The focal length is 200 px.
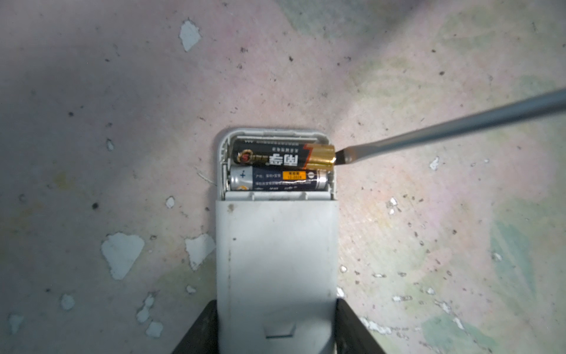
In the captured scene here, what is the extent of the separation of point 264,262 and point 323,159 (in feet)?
0.16

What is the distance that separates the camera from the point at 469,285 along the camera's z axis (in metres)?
0.11

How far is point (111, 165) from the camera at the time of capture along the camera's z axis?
90 mm

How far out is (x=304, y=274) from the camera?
85 millimetres

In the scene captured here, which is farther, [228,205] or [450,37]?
[450,37]

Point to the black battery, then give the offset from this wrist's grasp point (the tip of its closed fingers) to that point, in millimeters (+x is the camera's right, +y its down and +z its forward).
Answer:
(272, 156), offset (-1, -65, -9)

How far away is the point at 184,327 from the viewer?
0.315 ft

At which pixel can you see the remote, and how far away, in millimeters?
(277, 251), 84 millimeters

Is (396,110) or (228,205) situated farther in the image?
(396,110)

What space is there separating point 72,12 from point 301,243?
136 mm

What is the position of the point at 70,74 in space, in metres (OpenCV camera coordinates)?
(-0.090, -0.049, 0.087)

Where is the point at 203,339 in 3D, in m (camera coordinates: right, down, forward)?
(-0.026, 0.049, 0.071)

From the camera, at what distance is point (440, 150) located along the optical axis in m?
0.11

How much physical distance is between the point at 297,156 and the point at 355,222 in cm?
4.6

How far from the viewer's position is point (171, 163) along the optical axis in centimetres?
9.3

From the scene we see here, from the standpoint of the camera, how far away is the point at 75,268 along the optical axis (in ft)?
0.30

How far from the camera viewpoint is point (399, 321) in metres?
0.11

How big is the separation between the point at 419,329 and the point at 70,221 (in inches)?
7.16
